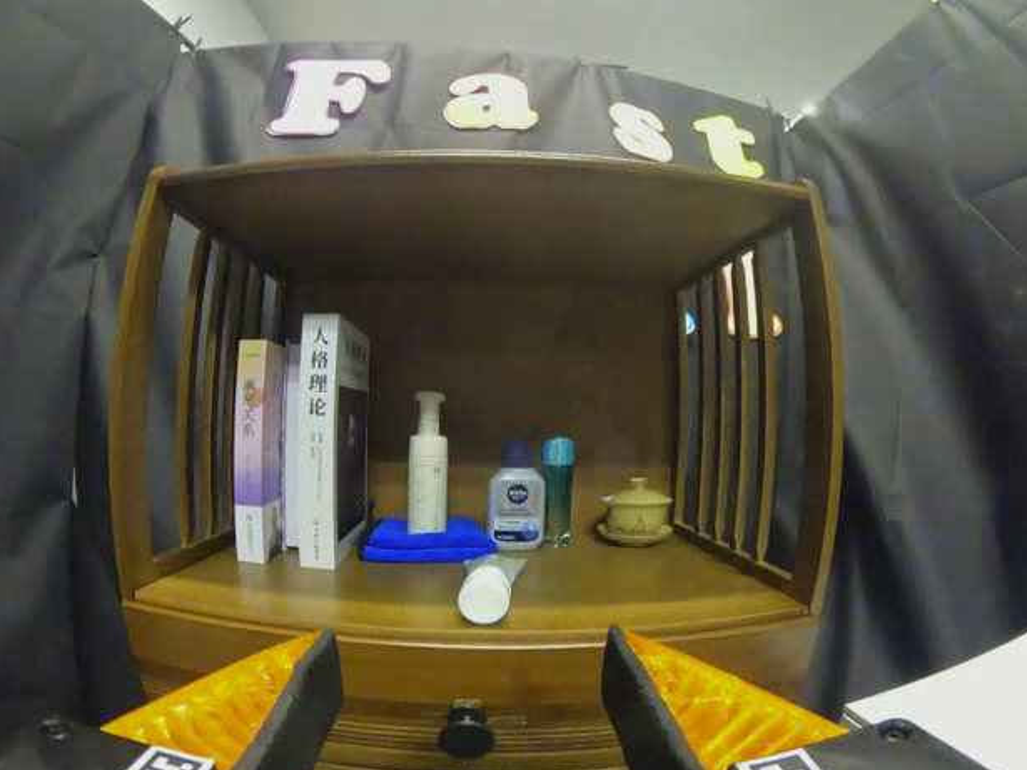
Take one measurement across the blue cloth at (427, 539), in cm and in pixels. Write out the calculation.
Actual span: about 12.2 cm
Endpoints: (368, 539), (490, 539)
Span in pixels = 490 - 368 = 122 px
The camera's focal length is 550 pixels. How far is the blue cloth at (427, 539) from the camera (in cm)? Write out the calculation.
Distance from the camera = focal length * actual span / span in pixels = 550 * 12.2 / 122 = 55.0 cm
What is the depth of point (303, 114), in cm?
116.2
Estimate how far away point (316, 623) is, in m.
0.346
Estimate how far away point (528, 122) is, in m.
1.260
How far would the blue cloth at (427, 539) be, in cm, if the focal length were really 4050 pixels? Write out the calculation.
Distance from the camera = focal length * actual span / span in pixels = 4050 * 12.2 / 122 = 405.0 cm
